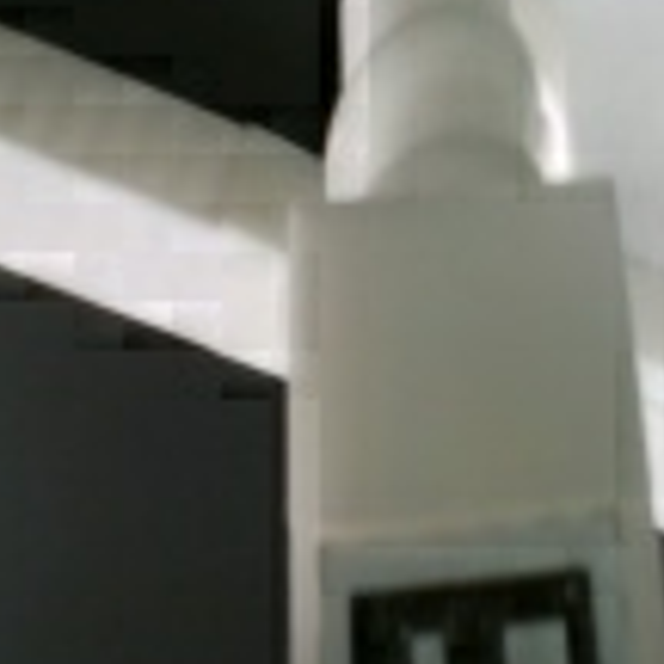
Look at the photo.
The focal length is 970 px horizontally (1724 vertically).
camera depth of the spot at pixel (199, 599) (centimeters): 32
the spot at pixel (273, 21) to the spot at pixel (199, 599) dist (centimeters): 12
spatial distance the spot at pixel (138, 507) to the spot at pixel (654, 304) (centimeters): 16
Euclidean the spot at pixel (113, 421)–the spot at pixel (27, 519) (centimeters): 4
lens-to-spot at pixel (21, 52) distance (centimeters): 26
the spot at pixel (138, 507) camera depth (centimeters): 31
